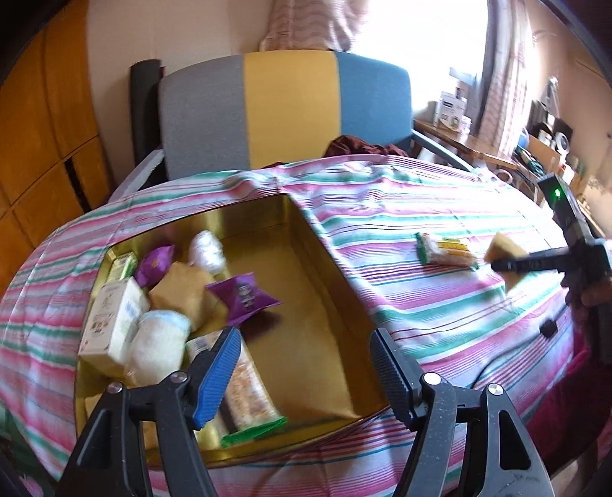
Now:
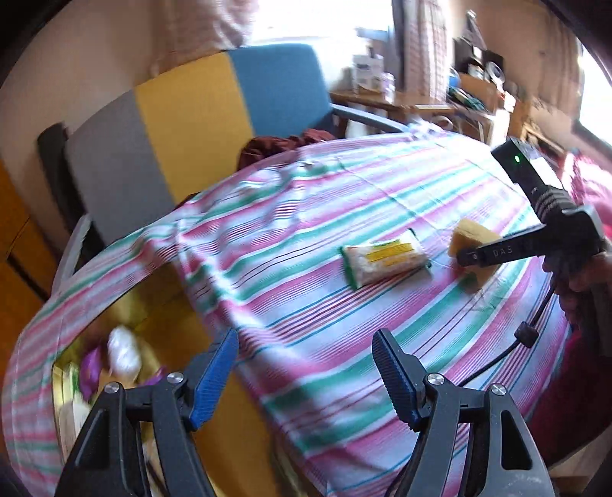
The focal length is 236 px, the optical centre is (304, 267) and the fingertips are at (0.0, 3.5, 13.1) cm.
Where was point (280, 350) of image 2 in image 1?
[366, 283]
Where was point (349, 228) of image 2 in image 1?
[422, 225]
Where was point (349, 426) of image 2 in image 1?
[413, 352]
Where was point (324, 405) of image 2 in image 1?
[398, 330]
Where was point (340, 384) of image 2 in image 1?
[409, 320]
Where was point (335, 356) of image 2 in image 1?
[405, 302]
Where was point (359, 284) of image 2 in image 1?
[428, 260]
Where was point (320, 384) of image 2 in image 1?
[395, 314]
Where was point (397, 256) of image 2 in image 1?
[457, 250]
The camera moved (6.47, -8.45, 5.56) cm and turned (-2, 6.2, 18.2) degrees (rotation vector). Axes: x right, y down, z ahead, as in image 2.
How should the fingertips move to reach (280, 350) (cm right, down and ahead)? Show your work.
Same point in image 1: (366, 283)
Lens distortion: small
Corrected for the turn = (366, 283) rotated by (2, -6.2, -18.2) degrees = (340, 259)
Parallax in y = 259 - 350 = -91 px
Pixels from centre = 259 - 267 = -8 px
Depth = (focal length × move down - pixels from centre × move ahead) / parallax = (236 × (-8.45) - (-8) × 5.56) / (-91) = (-1994.2 - (-44.48)) / (-91) = -1949.72 / (-91) = 21.4 cm
Right of the camera ≈ -2.3 cm
Down from the camera ≈ 7.8 cm
Offset = (right, down, depth) - fingertips = (-2.3, 7.8, 21.4) - (0.0, 3.5, 13.1) = (-2.3, 4.3, 8.3) cm
Between the fingers? no
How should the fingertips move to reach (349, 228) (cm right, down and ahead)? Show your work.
Same point in image 1: (422, 225)
Lens distortion: too large to triangulate
Estimated depth ≈ 32.2 cm
Right of the camera ≈ 6.4 cm
Down from the camera ≈ -5.5 cm
Offset = (right, down, depth) - fingertips = (6.4, -5.5, 32.2) - (0.0, 3.5, 13.1) = (6.4, -9.0, 19.1) cm
Between the fingers? no
